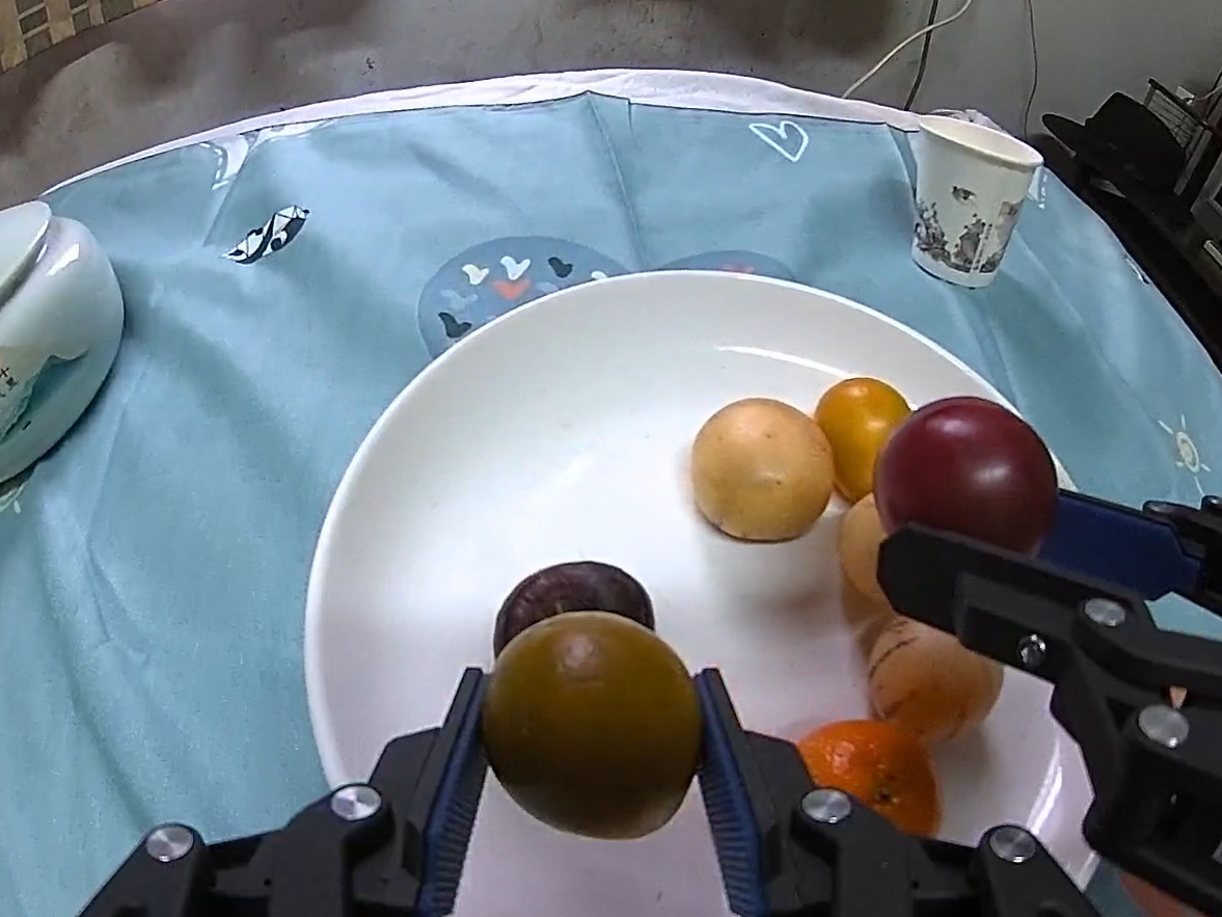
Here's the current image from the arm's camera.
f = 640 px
In this photo, the way the paper cup must go, left or right, to reach the white plate located at (546, 380) is left.
toward the paper cup, the camera-relative depth direction for the olive-green round fruit located at (589, 724): farther
The way the white plate located at (546, 380) must go, vertically in the frame, to land at the olive-green round fruit located at (589, 724) is down.
The pale yellow fruit located at (760, 470), compared to the dark purple fruit located at (574, 594), appears on the right side in the image.
toward the olive-green round fruit located at (589, 724), the camera-relative depth direction for the dark purple fruit located at (574, 594): closer
In this shot, the vertical image direction of the paper cup with respect to the white plate located at (546, 380) is up.
The way the paper cup must go, vertically in the frame, to land at the pale yellow fruit located at (760, 470) is down.
In this photo, the way the paper cup must go, left or right, to reach the olive-green round fruit located at (589, 724) is left.
